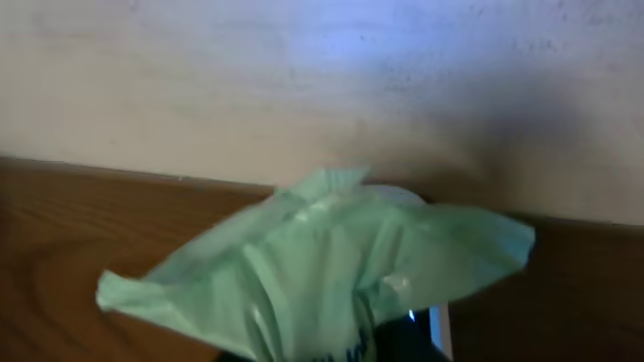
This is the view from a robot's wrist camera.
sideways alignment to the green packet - 0.016 m to the left
